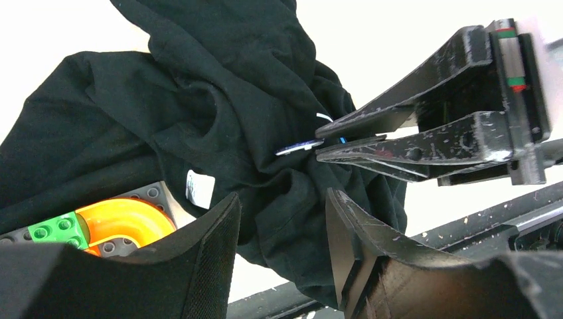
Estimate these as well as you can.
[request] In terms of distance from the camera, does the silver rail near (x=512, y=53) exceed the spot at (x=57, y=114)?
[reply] No.
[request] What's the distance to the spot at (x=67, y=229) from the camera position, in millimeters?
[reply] 218
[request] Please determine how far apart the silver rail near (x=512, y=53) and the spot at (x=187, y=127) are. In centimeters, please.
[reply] 21
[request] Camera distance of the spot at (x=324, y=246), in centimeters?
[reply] 23
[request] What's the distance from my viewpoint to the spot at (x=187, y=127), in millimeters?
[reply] 229
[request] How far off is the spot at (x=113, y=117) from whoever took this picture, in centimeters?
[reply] 23
